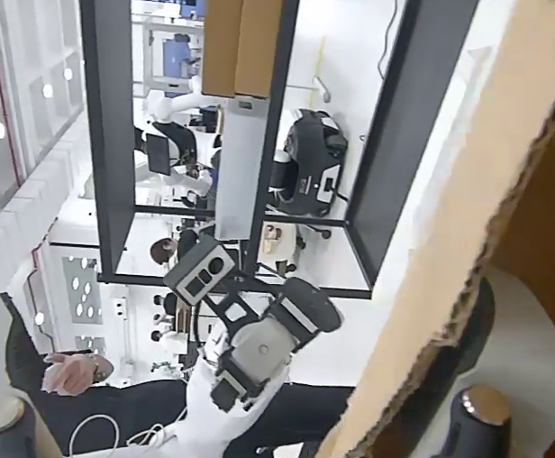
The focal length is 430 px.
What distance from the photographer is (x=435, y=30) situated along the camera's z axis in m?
0.924

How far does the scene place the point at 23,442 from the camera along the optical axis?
0.073 metres

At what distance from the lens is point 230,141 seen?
0.886 meters

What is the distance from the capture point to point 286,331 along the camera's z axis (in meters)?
0.395

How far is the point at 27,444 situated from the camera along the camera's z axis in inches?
2.89

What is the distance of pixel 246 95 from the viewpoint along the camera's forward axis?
2.577ft

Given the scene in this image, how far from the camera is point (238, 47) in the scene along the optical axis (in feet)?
2.422

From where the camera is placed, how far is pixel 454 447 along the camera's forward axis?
0.069m
